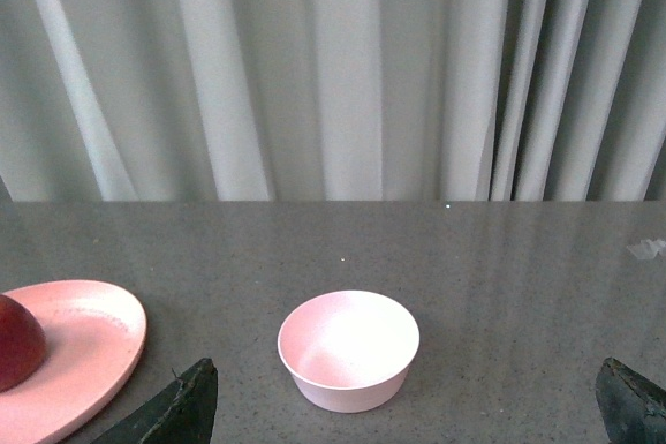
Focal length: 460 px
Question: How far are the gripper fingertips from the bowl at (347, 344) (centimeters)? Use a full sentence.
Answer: From the fingertips, the distance to the bowl comes to 35.0 centimeters.

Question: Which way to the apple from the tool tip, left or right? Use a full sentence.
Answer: With the gripper as reference, the apple sits to the left.

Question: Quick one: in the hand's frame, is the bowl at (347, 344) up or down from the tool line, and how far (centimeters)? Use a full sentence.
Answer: The up/down offset of the bowl at (347, 344) from the tool axis, in the end effector's frame, is 21.7 centimeters down.

